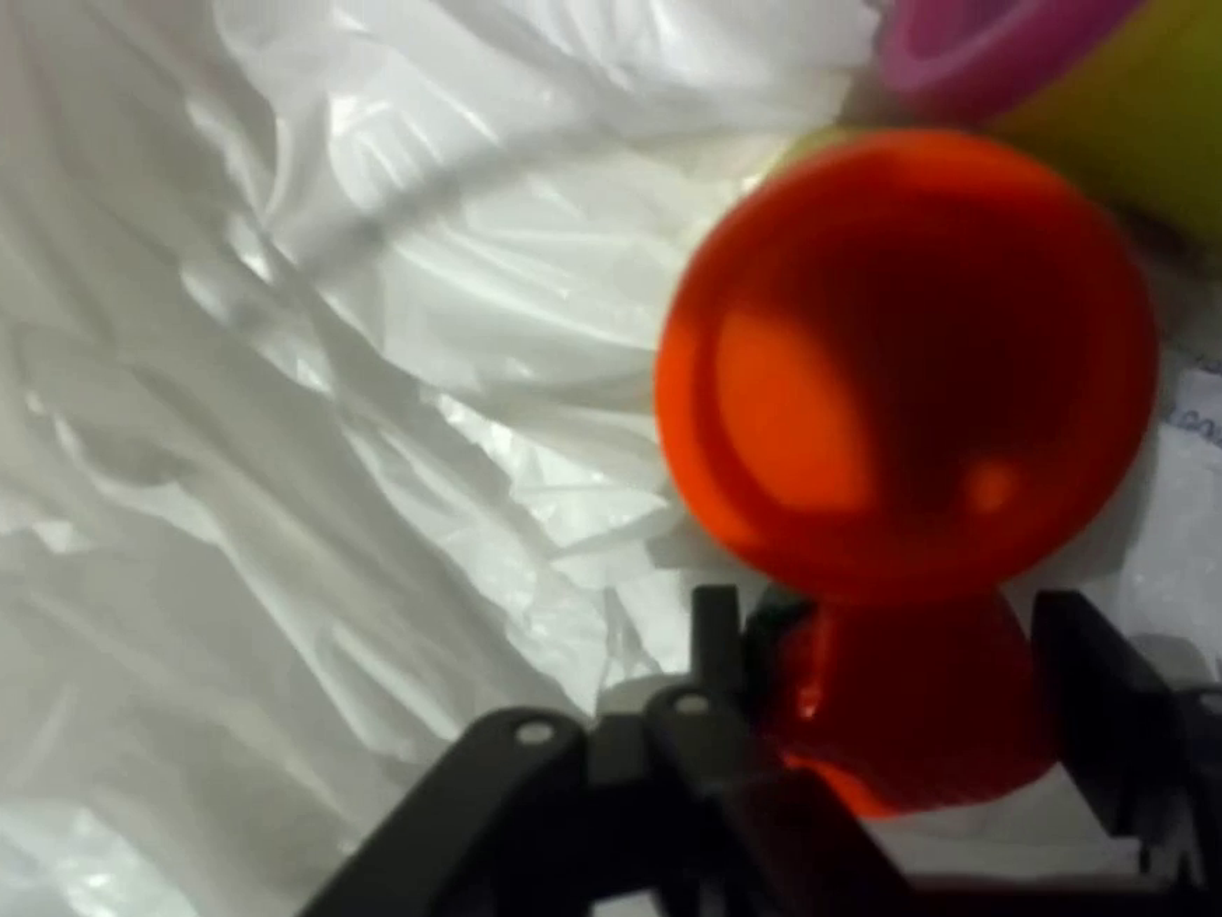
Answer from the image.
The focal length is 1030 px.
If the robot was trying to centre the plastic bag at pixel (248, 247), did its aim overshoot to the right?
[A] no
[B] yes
B

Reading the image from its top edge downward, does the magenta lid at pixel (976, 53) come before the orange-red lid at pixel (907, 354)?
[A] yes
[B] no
A

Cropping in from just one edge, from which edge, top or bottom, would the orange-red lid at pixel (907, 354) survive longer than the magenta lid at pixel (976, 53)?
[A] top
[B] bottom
A

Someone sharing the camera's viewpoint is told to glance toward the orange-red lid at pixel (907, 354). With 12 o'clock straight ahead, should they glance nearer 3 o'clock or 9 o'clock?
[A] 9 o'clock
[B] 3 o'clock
B

